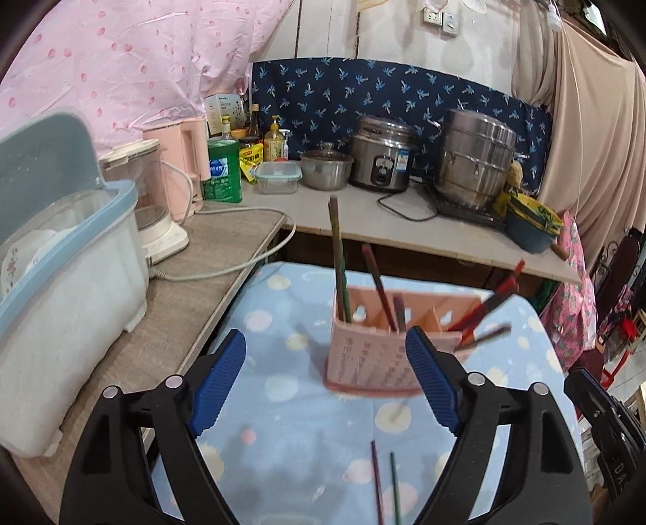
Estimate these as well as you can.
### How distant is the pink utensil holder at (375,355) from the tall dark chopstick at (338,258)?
112 millimetres

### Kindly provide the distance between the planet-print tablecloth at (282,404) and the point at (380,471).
158 millimetres

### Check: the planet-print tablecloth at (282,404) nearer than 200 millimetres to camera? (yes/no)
no

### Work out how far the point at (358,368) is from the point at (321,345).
108 millimetres

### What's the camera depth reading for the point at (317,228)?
607 millimetres

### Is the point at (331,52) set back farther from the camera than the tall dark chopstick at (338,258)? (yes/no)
yes

